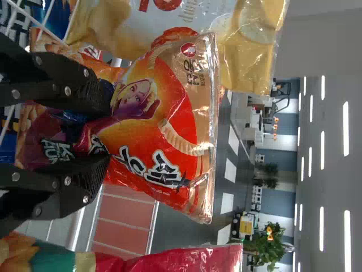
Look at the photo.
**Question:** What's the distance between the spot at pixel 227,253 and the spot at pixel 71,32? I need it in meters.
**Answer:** 0.267 meters

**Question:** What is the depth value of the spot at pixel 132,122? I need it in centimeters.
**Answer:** 14.2 centimeters

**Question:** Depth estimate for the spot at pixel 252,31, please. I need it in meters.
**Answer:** 0.223 meters

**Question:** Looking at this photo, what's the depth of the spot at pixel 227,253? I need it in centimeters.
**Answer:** 18.5 centimeters

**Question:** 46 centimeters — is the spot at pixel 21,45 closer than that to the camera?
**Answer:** yes

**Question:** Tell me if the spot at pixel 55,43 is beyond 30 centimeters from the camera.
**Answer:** no

